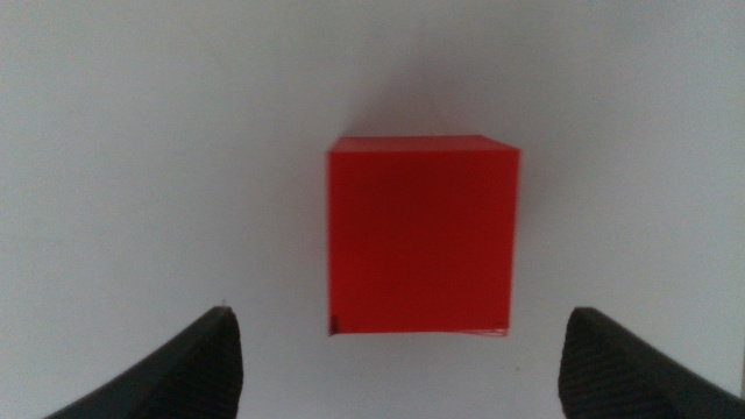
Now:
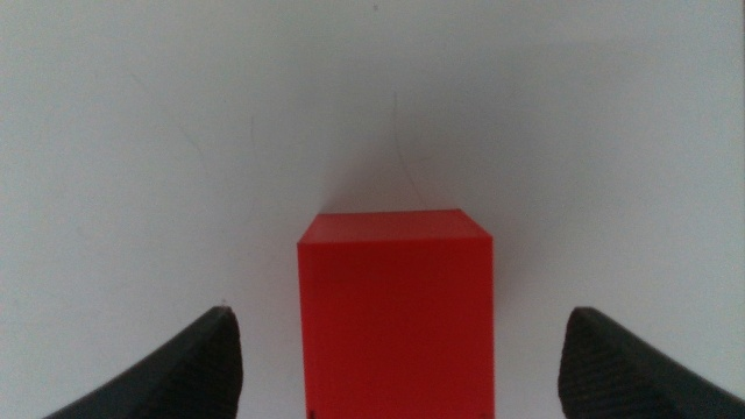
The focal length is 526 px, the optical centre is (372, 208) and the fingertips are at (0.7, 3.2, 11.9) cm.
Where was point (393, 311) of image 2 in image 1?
[417, 219]
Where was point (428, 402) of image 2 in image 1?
[447, 307]
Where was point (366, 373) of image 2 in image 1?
[388, 278]
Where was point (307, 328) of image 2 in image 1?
[333, 235]
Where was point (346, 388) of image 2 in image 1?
[368, 293]
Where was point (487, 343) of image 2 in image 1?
[507, 252]
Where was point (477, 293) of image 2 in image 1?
[501, 204]
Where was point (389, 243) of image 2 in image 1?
[416, 155]
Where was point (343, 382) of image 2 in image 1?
[366, 287]
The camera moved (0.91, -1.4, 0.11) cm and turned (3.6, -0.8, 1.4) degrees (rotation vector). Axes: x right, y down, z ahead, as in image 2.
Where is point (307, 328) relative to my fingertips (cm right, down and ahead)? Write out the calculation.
In image 1: (333, 235)
Lens distortion: small
With the camera's turn undone = (333, 235) rotated by (-3.6, 0.8, -1.4) degrees = (341, 269)
Parallax in y = 269 - 328 = -59 px
Pixels from centre = 269 - 208 = 61 px
Depth = (focal length · move down - pixels from centre · move ahead) / parallax = (526 · (-1.4) - 61 · 0.11) / (-59) = (-736.4 - 6.71) / (-59) = -743.11 / (-59) = 12.6 cm
Right of the camera = (x - centre x) · depth / focal length = (307 - 372) · 12.6 / 526 = -1.6 cm
Down from the camera = (y - centre y) · depth / focal length = (328 - 208) · 12.6 / 526 = 2.9 cm
Offset = (right, down, depth) - fingertips = (-1.6, 2.9, 12.6) - (0.7, 3.2, 11.9) = (-2.3, -0.3, 0.7) cm
Between the fingers? maybe
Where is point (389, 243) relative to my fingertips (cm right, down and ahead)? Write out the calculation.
In image 1: (416, 155)
Lens distortion: small
With the camera's turn undone = (416, 155) rotated by (-3.6, 0.8, -1.4) degrees = (422, 187)
Parallax in y = 187 - 243 = -56 px
Pixels from centre = 187 - 208 = -21 px
Depth = (focal length · move down - pixels from centre · move ahead) / parallax = (526 · (-1.4) - (-21) · 0.11) / (-56) = (-736.4 - (-2.31)) / (-56) = -734.09 / (-56) = 13.1 cm
Right of the camera = (x - centre x) · depth / focal length = (389 - 372) · 13.1 / 526 = 0.4 cm
Down from the camera = (y - centre y) · depth / focal length = (243 - 208) · 13.1 / 526 = 0.9 cm
Offset = (right, down, depth) - fingertips = (0.4, 0.9, 13.1) - (0.7, 3.2, 11.9) = (-0.3, -2.3, 1.2) cm
Between the fingers? no
